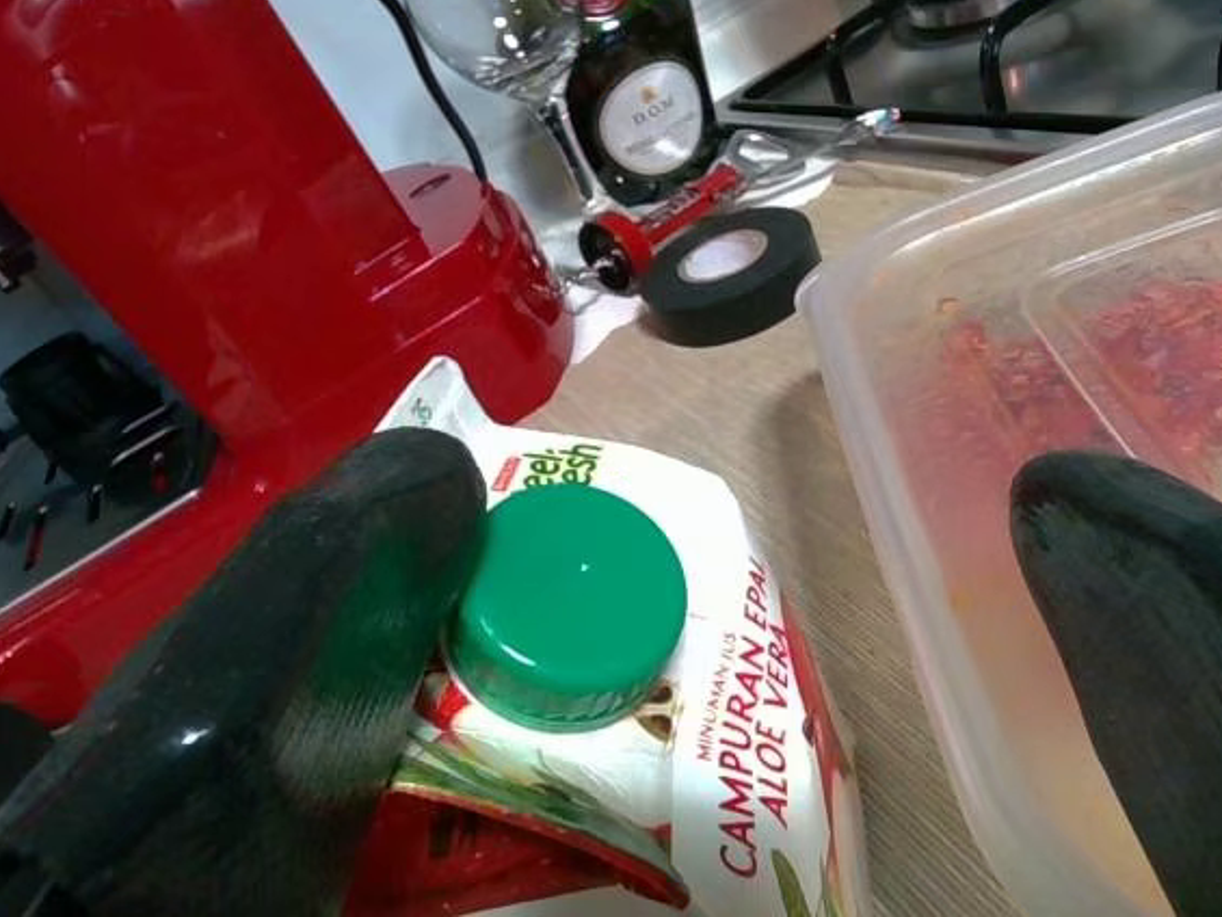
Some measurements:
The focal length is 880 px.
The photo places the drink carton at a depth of 11 centimeters.
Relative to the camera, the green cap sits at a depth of 10 centimeters.
